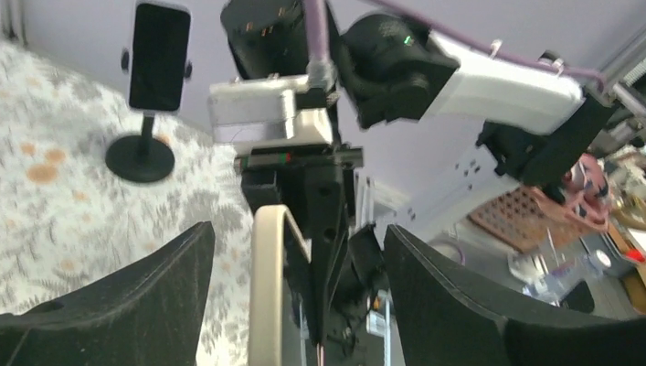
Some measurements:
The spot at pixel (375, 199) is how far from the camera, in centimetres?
89.5 cm.
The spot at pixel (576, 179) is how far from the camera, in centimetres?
88.7 cm.
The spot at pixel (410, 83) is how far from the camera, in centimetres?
28.9 cm.
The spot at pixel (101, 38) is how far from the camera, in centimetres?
77.4 cm.
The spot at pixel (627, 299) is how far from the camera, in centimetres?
299.5 cm.
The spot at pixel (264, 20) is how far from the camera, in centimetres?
23.7 cm.
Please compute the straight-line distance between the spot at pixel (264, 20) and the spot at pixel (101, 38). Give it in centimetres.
70.6 cm.
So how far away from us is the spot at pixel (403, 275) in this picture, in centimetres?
11.8 cm.
